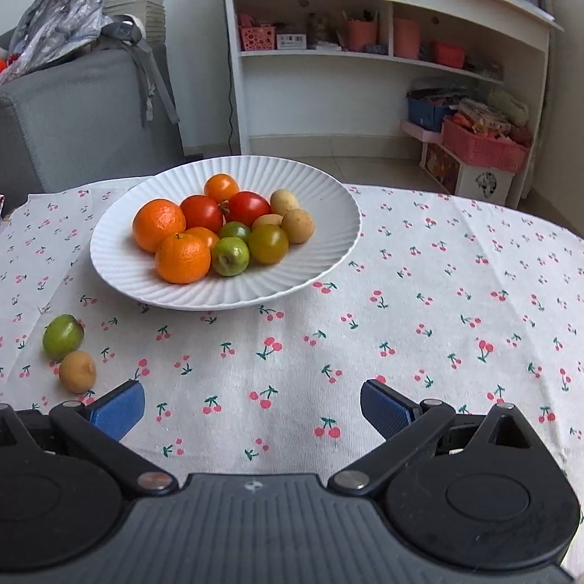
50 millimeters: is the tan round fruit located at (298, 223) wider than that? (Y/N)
N

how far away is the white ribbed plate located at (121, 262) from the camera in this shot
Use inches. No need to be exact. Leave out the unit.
9

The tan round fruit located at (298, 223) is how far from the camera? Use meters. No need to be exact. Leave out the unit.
0.23

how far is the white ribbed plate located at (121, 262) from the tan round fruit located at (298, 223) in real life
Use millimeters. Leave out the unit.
131

